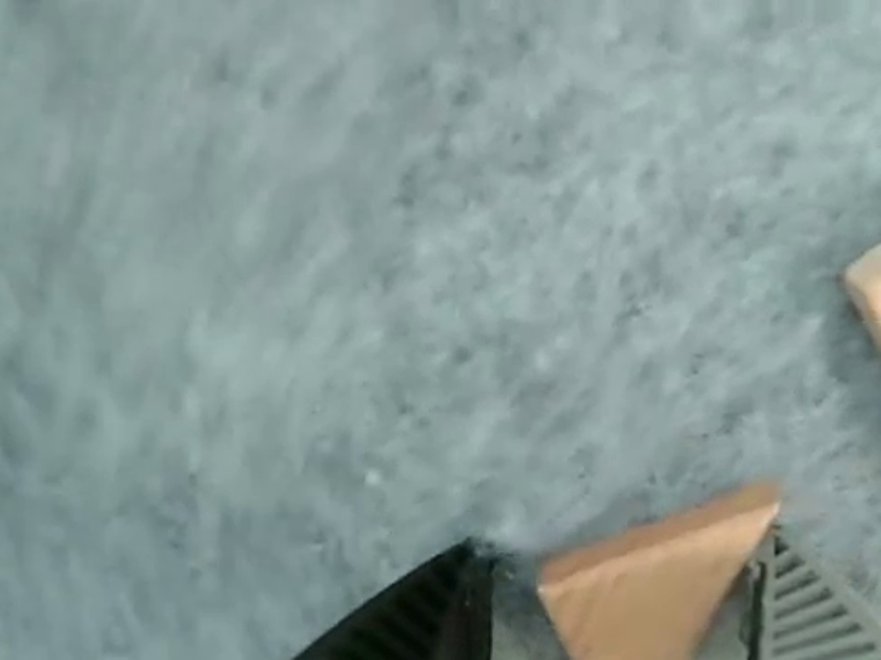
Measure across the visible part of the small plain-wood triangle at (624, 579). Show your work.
Physical size ≈ 2.1 cm
Endpoints: (571, 549), (708, 627)
Size in the image = √((708 − 571)² + (627 − 549)²) = 158 px
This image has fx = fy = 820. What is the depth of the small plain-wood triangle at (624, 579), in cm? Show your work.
Depth = focal length × physical size ÷ size in the image = 820 × 2.1 ÷ 158 = 10.9 cm
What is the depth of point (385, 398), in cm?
10.2
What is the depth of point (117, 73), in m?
0.087
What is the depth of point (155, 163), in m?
0.090
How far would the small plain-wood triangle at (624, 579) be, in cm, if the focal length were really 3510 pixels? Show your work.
Depth = focal length × physical size ÷ size in the image = 3510 × 2.1 ÷ 158 = 46.7 cm
